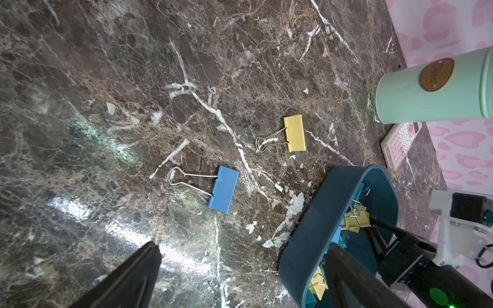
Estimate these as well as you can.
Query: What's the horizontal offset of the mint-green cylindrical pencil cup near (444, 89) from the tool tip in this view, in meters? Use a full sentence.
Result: The side-to-side move that centers the gripper on the mint-green cylindrical pencil cup near (444, 89) is 0.334 m right.
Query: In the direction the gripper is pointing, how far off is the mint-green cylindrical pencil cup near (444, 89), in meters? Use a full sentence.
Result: Only counting the approach direction, the mint-green cylindrical pencil cup near (444, 89) is forward of the fingertip plane by 0.234 m.
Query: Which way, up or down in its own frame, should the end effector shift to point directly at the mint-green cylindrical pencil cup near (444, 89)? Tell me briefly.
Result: Shift up.
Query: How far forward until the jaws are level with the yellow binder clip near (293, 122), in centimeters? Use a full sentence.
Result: The approach depth from the fingertips to the yellow binder clip near (293, 122) is about 18.2 cm.
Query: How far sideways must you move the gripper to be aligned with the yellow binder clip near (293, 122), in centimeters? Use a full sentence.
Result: The side offset from the fingertips to the yellow binder clip near (293, 122) works out to 7.7 cm right.
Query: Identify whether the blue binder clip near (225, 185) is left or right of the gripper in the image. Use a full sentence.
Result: Horizontally, the blue binder clip near (225, 185) is offset from the gripper to the left.
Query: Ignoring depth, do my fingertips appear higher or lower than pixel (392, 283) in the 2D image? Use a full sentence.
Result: In the 2D image, the fingertips appear higher than pixel (392, 283).
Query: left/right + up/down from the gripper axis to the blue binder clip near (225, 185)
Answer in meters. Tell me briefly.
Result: Shift 0.019 m left and 0.040 m down.
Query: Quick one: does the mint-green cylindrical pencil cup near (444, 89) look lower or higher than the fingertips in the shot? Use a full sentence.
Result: In the shot, the mint-green cylindrical pencil cup near (444, 89) appears higher than the fingertips.
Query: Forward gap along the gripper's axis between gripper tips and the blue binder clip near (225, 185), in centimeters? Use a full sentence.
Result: The along-axis distance from the fingertips to the blue binder clip near (225, 185) works out to 11.1 cm.
